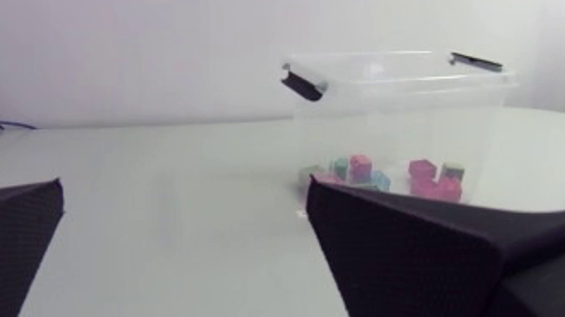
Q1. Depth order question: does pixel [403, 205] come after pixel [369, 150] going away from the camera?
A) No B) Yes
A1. A)

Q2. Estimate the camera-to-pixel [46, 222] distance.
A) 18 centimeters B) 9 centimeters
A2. B)

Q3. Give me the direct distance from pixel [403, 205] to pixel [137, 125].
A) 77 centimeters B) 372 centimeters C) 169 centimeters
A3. A)

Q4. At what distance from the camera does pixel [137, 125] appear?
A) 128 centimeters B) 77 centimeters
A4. B)

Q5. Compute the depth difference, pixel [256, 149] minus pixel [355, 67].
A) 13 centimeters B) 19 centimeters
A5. A)

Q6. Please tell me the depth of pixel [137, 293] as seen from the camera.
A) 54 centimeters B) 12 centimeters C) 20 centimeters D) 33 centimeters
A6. D)

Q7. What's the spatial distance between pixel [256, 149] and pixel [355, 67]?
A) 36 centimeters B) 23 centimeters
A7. B)

